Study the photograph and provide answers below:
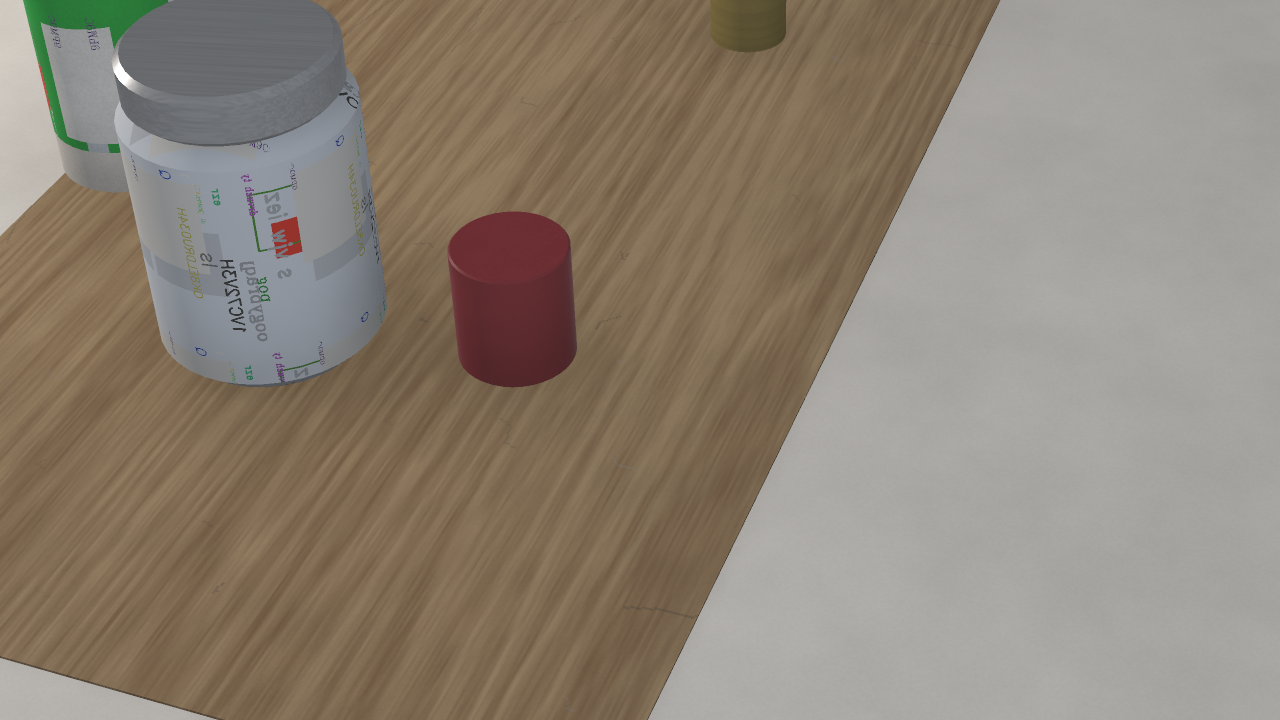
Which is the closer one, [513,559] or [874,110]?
[513,559]

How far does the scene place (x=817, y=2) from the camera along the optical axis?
0.77 meters

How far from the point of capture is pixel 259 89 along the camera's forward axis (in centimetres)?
54.5

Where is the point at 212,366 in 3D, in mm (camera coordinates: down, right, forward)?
(2, -119, 596)

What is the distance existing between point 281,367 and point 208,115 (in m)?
0.08

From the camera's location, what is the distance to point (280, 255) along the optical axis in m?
0.57

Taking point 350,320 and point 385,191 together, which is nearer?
point 350,320

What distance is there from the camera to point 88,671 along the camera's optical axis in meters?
0.52

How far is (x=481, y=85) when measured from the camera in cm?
72.8

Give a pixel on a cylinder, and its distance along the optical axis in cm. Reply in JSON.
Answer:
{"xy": [513, 298], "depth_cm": 58.2}

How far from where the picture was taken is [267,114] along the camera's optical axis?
1.799ft

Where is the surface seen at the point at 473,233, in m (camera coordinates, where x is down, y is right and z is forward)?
(-0.035, -0.046, 0.596)

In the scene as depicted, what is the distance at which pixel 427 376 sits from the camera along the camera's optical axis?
0.61 meters

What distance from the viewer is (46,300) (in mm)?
641

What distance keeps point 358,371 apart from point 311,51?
98 millimetres

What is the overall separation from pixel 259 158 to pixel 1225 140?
31.8 centimetres

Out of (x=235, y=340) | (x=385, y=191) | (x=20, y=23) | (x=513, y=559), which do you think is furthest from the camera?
(x=20, y=23)

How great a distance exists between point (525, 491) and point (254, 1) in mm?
152
